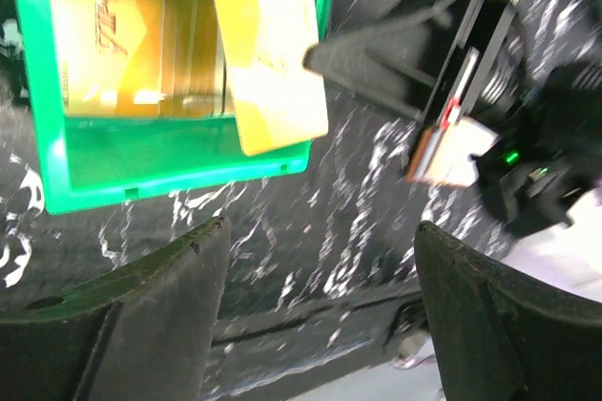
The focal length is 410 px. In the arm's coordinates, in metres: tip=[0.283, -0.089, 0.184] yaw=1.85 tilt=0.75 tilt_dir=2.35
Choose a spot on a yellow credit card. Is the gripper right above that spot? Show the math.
Yellow credit card: pixel (264, 5)
Where the gripper would land: (162, 101)
Gap right in the picture ≈ 0.043 m
Gap up in the picture ≈ 0.058 m
Picture right, in the arm's axes = (cos(yaw), sin(yaw)) = (cos(1.85), sin(1.85)) = (-0.276, 0.961)
Picture up, in the arm's axes = (-sin(yaw), cos(yaw)) = (-0.961, -0.276)
Move = gap right × picture right + gap up × picture up = 0.043 × (-0.276, 0.961) + 0.058 × (-0.961, -0.276) = (-0.068, 0.025) m
Goal = tip + move = (0.283, -0.089) + (-0.068, 0.025) = (0.215, -0.064) m
Distance to move = √((-0.068)² + 0.025²) = 0.072 m
Lined up (within 0.02 m)? 0.072 ≥ 0.02, so no
